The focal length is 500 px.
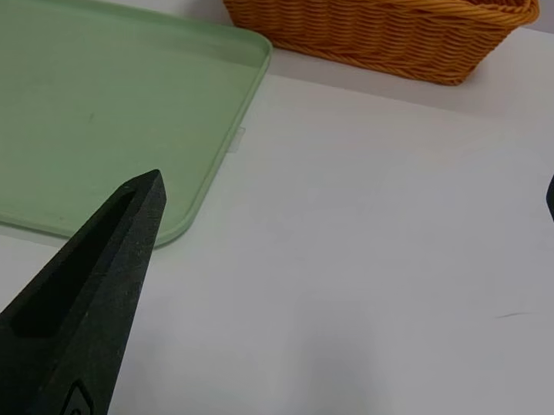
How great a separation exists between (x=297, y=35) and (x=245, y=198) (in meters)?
0.200

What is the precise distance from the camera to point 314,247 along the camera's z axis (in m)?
0.307

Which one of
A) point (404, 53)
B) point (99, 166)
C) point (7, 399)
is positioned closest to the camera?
point (7, 399)

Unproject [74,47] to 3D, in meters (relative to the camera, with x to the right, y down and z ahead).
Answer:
(-0.173, -0.138, 0.443)

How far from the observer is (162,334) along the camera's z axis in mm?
258

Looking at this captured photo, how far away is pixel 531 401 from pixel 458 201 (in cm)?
14.6

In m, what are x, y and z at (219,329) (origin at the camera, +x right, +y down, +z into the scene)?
(-0.030, 0.063, 0.262)

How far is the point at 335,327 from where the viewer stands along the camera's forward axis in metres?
0.268

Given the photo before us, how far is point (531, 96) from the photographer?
460 mm

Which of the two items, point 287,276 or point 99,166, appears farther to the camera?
point 99,166

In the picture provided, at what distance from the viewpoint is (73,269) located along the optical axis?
9.5 cm

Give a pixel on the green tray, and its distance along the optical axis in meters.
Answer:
(8, 95), 0.384 meters

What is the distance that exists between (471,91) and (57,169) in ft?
1.168

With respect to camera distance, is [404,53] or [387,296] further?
[404,53]

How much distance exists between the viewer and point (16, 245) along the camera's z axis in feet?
0.956

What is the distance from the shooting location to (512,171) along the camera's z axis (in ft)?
1.241

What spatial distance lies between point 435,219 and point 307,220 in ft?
0.291

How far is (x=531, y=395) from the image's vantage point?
247 millimetres
